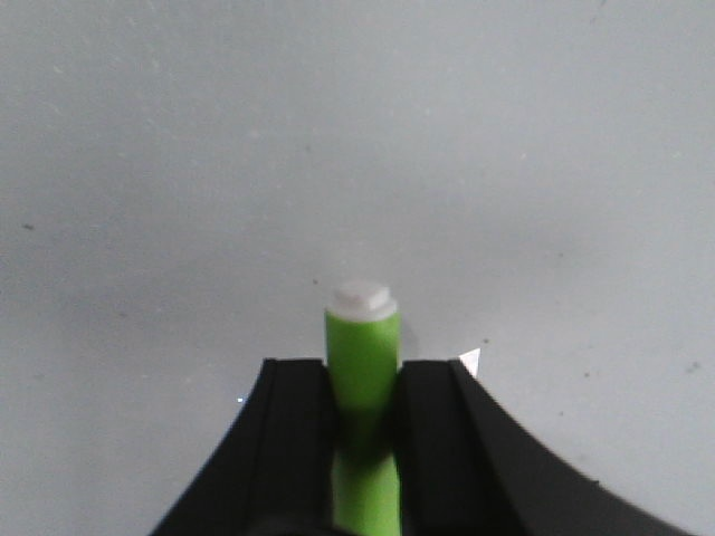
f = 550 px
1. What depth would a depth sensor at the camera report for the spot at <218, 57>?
0.129 m
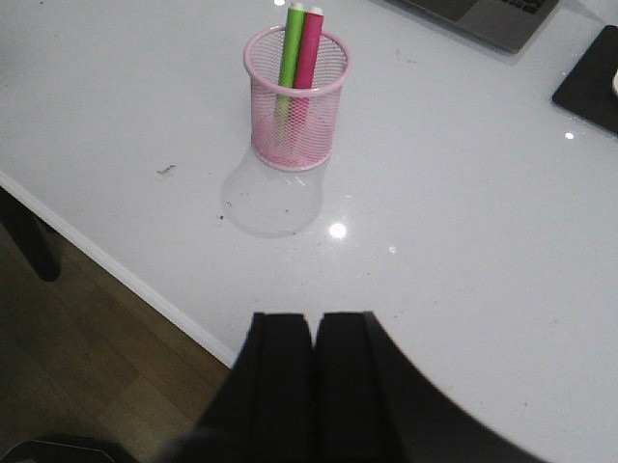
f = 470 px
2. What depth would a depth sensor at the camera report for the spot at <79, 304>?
1.162 m
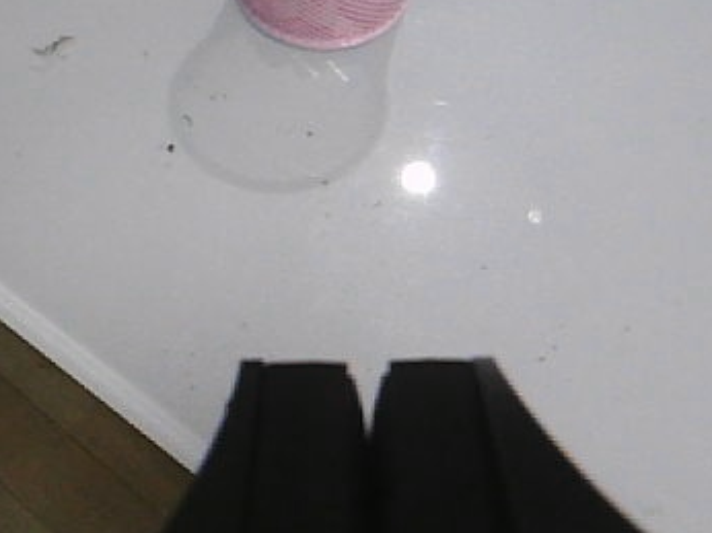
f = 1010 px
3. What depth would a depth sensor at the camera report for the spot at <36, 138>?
0.413 m
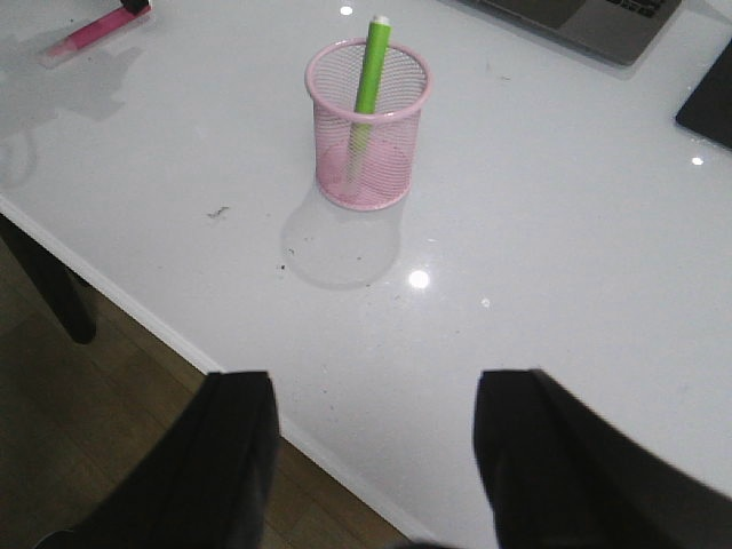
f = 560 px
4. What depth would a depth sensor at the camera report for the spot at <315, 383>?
0.370 m
